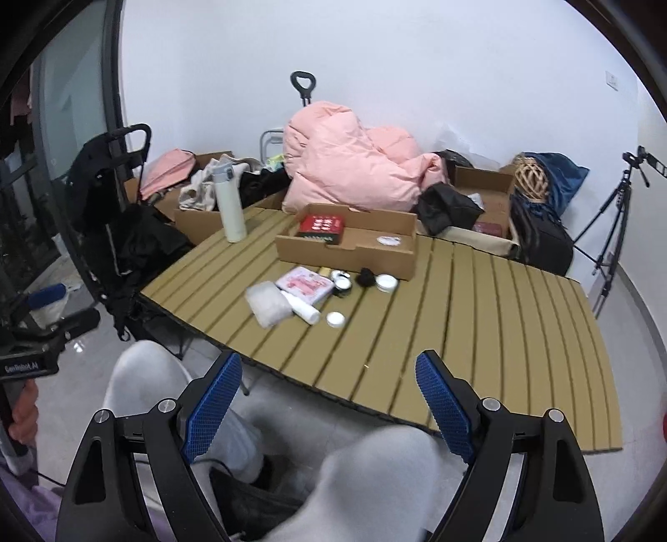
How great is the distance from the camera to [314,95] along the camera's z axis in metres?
1.006

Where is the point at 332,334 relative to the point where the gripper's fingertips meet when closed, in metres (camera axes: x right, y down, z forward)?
(0.003, 0.054, 0.305)

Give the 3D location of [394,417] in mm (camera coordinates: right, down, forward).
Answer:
(90, 186, 311)

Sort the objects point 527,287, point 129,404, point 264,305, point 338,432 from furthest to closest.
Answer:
point 338,432 → point 527,287 → point 264,305 → point 129,404

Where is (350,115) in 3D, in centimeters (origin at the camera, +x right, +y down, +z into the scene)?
(7.3, -57.3, 74.7)

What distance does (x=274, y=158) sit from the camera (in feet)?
3.490

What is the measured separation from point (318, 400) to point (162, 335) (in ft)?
2.577

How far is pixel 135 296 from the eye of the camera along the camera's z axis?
0.779 m

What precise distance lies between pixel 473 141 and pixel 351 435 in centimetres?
123.7

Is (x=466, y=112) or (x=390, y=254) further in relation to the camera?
(x=466, y=112)

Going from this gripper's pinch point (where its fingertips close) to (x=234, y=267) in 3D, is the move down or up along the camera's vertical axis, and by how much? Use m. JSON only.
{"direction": "up", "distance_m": 0.074}

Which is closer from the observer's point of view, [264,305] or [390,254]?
[264,305]

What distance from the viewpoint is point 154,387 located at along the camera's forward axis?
27.4 cm

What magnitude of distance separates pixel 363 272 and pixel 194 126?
1644 mm

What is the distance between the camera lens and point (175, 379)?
0.300 metres

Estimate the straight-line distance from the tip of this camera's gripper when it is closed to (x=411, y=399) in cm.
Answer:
26.8

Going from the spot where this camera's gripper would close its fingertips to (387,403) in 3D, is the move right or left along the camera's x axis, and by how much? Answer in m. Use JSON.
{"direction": "right", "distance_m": 0.082}

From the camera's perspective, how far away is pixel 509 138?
0.773 meters

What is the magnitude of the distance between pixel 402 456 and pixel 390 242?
1.712 feet

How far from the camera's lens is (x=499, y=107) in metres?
0.716

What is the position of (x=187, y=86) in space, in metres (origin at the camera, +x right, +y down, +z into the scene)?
(-0.955, -1.317, 1.149)

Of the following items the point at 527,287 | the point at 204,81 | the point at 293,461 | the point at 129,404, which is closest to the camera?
the point at 129,404

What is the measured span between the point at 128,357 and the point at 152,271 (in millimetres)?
707

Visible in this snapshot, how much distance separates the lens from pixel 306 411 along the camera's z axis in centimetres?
77.9

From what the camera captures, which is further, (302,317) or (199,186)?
(199,186)

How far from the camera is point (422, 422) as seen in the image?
0.299 m

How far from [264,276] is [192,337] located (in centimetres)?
70.4
